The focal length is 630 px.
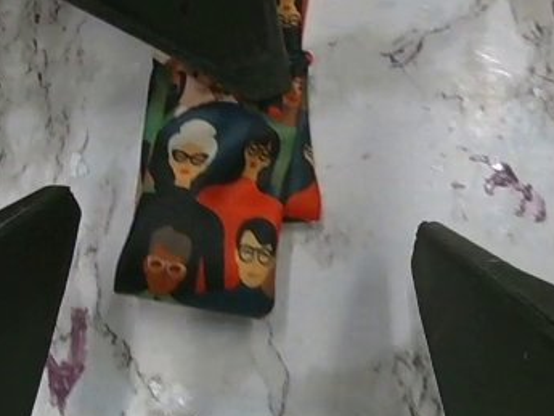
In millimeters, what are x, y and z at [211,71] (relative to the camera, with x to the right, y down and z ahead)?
(-17, -35, 157)

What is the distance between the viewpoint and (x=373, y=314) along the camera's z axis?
17.7cm

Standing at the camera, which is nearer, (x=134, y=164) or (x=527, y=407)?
(x=527, y=407)

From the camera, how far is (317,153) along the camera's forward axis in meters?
0.18

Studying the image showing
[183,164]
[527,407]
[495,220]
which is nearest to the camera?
[527,407]

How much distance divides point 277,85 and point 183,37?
28 millimetres

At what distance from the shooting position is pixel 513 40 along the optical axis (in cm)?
18.6

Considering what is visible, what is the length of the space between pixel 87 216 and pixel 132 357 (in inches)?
1.67

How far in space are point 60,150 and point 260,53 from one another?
0.07m

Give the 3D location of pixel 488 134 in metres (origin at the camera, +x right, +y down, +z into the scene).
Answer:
(0.061, -0.022, 0.182)

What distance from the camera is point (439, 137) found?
0.18 m

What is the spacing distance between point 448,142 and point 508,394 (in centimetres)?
9.5

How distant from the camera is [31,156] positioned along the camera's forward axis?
7.30 inches

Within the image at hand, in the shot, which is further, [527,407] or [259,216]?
[259,216]

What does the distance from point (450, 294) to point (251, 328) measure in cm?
6.8

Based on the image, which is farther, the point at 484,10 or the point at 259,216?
the point at 484,10

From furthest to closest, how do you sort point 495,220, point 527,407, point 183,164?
1. point 495,220
2. point 183,164
3. point 527,407

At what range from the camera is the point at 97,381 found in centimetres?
17.7

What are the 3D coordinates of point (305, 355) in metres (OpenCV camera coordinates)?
(0.008, 0.040, 0.176)

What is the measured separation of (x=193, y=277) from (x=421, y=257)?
53 mm

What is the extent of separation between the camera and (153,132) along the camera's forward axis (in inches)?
6.85

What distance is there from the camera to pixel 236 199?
0.16m

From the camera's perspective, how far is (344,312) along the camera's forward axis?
6.98 inches
